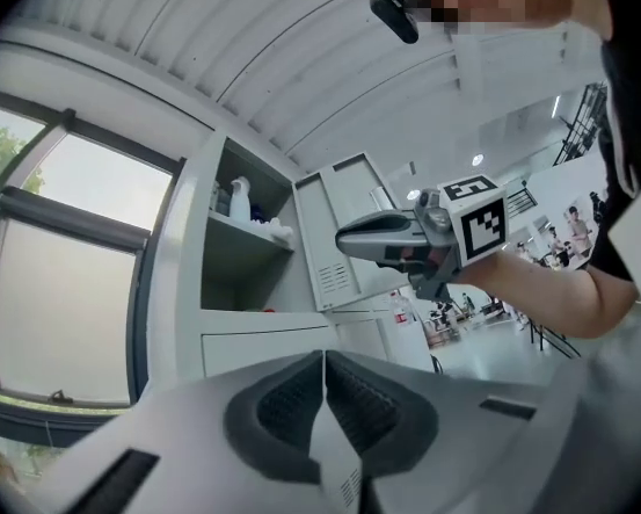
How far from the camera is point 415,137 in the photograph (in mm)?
1458

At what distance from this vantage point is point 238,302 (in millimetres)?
598

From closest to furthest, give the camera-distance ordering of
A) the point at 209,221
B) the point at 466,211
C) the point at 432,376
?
1. the point at 432,376
2. the point at 466,211
3. the point at 209,221

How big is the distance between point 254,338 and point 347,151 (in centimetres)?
183.4

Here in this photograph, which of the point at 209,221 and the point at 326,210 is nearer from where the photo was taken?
the point at 209,221

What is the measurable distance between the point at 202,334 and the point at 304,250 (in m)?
0.328

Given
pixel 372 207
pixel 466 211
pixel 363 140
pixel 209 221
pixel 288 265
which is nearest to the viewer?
pixel 466 211

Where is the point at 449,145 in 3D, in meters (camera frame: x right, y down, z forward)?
(1.446, -1.273, 1.533)

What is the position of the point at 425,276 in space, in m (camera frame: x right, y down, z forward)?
(0.133, 0.024, 0.200)

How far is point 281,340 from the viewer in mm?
255

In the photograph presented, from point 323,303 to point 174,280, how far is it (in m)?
0.287

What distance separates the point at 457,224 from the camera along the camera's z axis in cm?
13.8

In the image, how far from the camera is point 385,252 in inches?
7.49

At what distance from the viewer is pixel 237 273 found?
1.780ft

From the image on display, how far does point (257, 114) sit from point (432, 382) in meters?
1.689

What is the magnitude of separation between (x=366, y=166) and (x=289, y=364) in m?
0.552

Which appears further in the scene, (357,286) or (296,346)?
(357,286)

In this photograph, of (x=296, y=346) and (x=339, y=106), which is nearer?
(x=296, y=346)

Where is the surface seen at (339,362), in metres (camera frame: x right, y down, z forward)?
(0.011, 0.061, 0.092)

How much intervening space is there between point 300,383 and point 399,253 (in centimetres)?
16.1

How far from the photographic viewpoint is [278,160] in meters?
1.396

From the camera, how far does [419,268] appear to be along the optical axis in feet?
0.676

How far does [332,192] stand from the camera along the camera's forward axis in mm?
484
